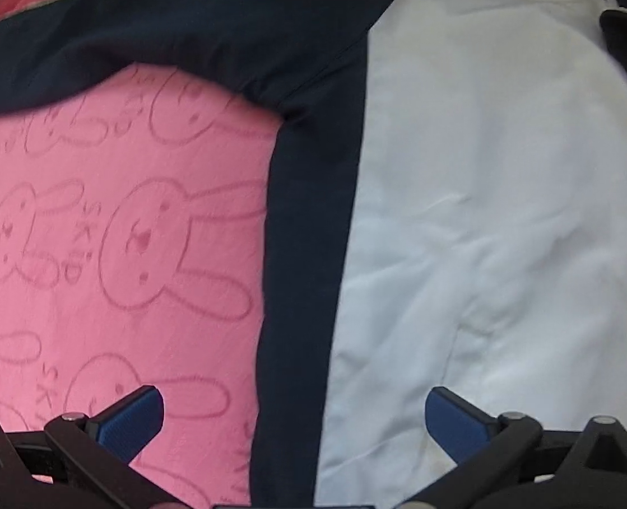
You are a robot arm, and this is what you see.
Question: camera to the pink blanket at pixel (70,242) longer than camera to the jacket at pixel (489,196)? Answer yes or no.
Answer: Yes

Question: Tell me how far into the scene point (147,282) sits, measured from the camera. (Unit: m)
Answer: Approx. 0.21 m

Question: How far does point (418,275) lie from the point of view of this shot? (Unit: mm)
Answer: Approx. 181 mm

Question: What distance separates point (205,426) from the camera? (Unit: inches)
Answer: Approx. 7 in

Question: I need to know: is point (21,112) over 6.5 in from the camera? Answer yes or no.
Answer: Yes

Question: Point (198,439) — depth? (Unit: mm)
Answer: Approx. 179 mm

